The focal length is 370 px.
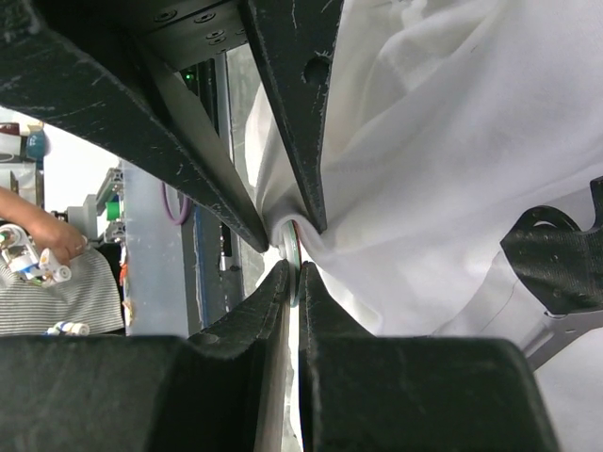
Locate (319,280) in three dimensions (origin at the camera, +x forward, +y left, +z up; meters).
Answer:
(0.120, -0.003, -0.018)

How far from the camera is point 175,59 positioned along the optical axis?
0.127 meters

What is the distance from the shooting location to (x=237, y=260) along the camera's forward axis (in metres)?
0.374

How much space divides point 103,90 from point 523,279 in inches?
6.07

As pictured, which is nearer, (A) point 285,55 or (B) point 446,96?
(A) point 285,55

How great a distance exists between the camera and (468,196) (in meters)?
0.160

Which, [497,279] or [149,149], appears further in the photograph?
[497,279]

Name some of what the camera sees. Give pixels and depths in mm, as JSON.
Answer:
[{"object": "garment", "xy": [453, 141], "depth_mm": 164}, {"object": "brooch", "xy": [291, 252], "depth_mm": 143}]

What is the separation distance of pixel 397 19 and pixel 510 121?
83mm

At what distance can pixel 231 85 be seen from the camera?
376mm

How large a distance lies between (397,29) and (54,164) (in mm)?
2325

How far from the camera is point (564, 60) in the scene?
5.22 inches

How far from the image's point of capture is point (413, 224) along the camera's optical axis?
17.1cm

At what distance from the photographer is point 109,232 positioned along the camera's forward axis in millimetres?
841

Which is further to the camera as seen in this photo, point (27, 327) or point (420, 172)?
point (27, 327)

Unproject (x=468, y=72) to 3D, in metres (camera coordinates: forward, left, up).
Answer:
(0.158, -0.069, 0.065)

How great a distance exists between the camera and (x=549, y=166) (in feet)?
0.456

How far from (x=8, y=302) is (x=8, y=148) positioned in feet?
5.537
